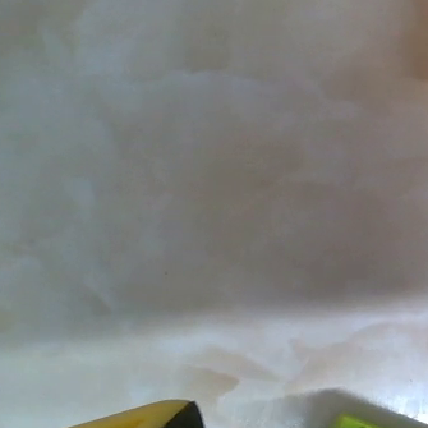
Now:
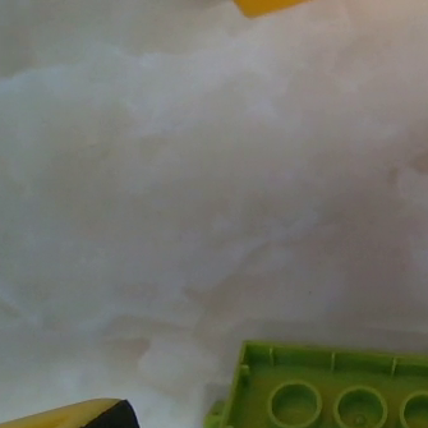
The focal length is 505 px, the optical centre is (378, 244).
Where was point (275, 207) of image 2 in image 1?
[409, 292]
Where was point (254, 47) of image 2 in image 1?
out of view
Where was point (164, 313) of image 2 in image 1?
[262, 358]
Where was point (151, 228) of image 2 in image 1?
[282, 272]
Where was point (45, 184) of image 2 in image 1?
[189, 192]
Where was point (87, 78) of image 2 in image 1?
[274, 102]
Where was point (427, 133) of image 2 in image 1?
out of view
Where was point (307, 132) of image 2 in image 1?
out of view
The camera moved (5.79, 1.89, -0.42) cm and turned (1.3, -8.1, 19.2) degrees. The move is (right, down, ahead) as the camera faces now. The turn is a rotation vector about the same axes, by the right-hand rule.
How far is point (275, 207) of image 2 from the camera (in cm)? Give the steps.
Same point in image 1: (409, 292)
Lens distortion: small
Corrected for the turn = (409, 292) rotated by (-1.3, 8.1, -19.2) degrees = (497, 279)
Disparity in x = 497 - 275 = 222 px
Pixels from centre = 497 - 378 = 119 px
Depth = (focal length × move right - pixels from centre × move ahead) / disparity = (505 × 5.79 - 119 × (-0.42)) / 222 = (2923.95 - (-49.98)) / 222 = 2973.93 / 222 = 13.4 cm
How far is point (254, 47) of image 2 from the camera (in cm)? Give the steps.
Same point in image 1: out of view, so can't triangulate
Depth by eye ≈ 12.9 cm
